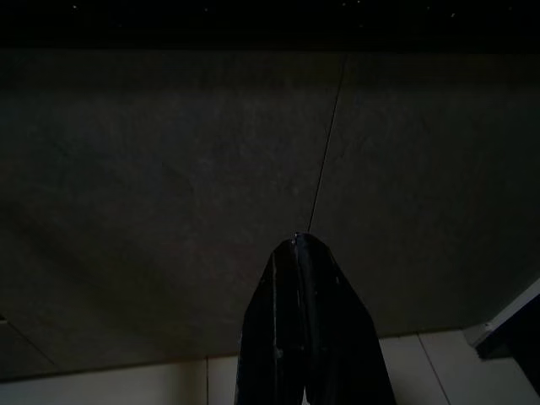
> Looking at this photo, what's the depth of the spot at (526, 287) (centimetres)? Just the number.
72.3
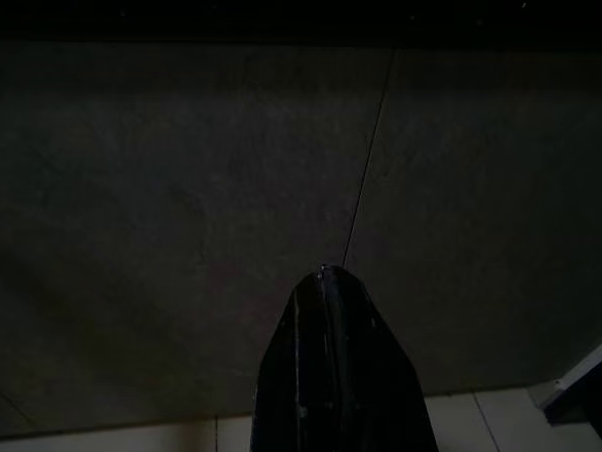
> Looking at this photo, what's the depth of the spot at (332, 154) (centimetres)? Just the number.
37.4
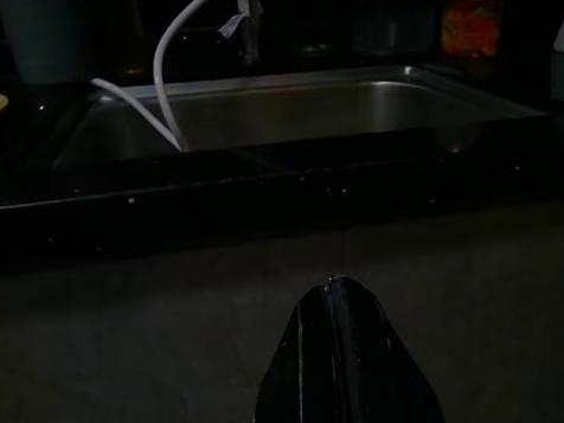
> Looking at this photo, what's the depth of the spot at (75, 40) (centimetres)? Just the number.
64.4
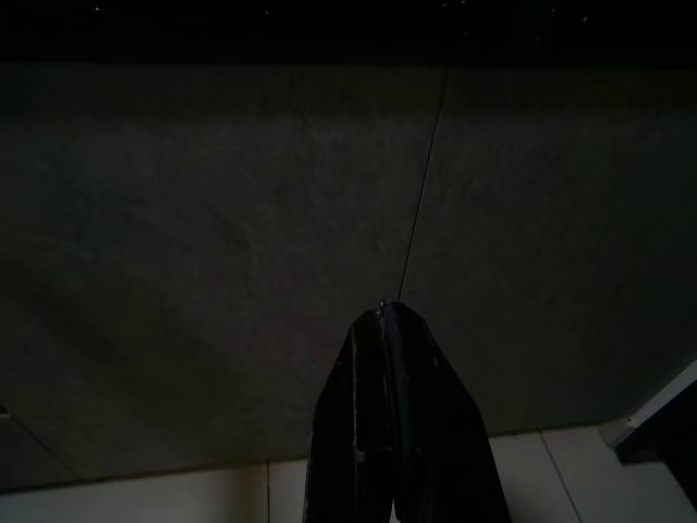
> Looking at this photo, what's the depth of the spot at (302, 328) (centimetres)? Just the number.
49.1
